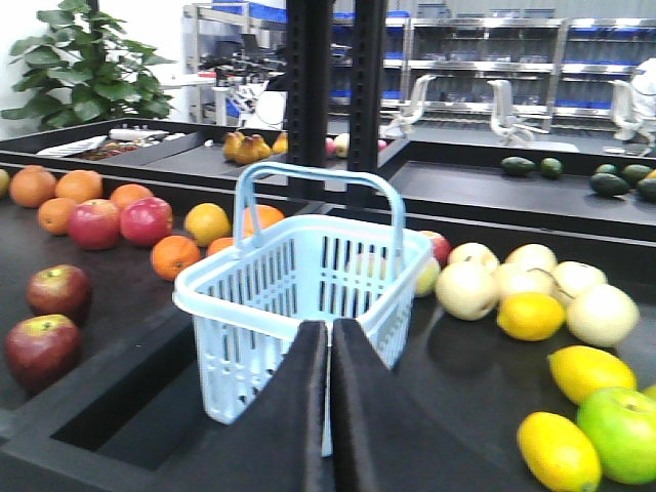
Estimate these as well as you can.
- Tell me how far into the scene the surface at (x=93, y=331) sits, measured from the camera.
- 26.6 in
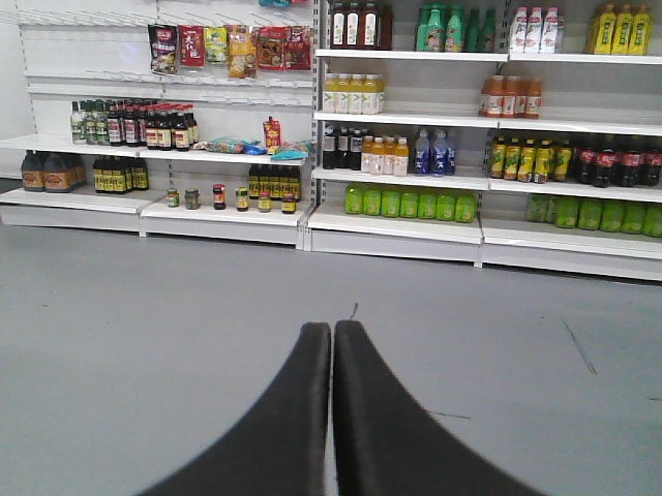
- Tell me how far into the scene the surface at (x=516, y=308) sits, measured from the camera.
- 84.0 in
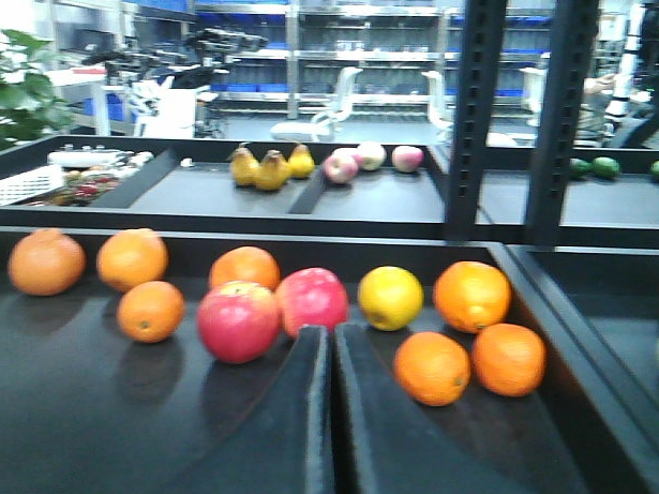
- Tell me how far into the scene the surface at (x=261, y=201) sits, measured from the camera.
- 49.3 in
